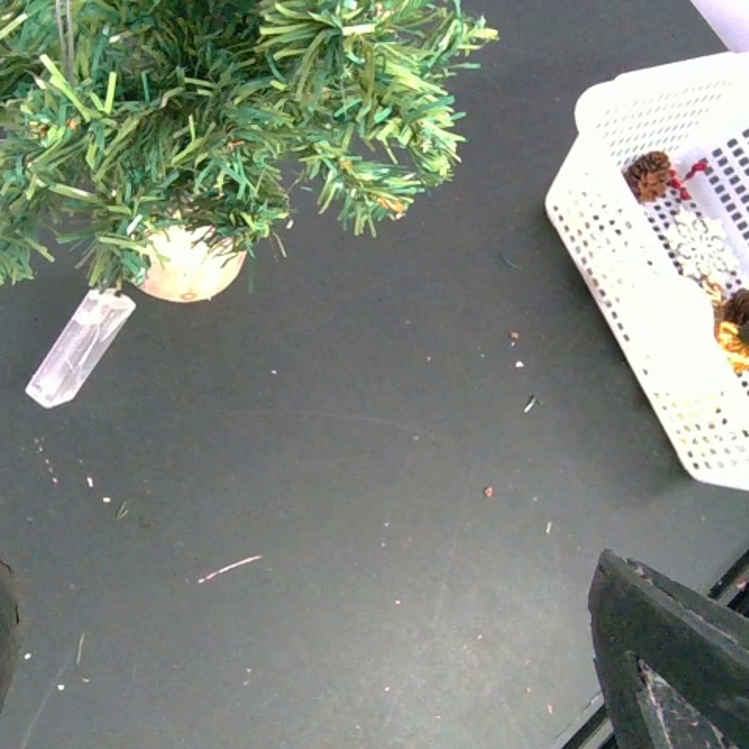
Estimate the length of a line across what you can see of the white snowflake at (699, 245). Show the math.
True size: about 7.6 cm
Opposite edges: (683, 209), (716, 281)
Apparent size = sqrt((716 - 683)^2 + (281 - 209)^2) = 79 px
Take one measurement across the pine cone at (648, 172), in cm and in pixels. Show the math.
True size: about 4.0 cm
Opposite edges: (640, 156), (660, 195)
Apparent size = sqrt((660 - 640)^2 + (195 - 156)^2) = 44 px
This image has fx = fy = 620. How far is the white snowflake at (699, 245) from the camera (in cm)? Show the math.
Depth = focal length * true size / apparent size = 620 * 7.6 / 79 = 59.6 cm
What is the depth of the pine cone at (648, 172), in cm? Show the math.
Depth = focal length * true size / apparent size = 620 * 4.0 / 44 = 56.4 cm
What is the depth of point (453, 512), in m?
0.44
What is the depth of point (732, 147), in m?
0.57
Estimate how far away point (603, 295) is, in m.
0.51
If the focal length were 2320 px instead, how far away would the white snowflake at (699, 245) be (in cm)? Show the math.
Depth = focal length * true size / apparent size = 2320 * 7.6 / 79 = 223.2 cm
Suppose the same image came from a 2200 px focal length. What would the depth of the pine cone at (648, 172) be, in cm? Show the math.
Depth = focal length * true size / apparent size = 2200 * 4.0 / 44 = 200.0 cm
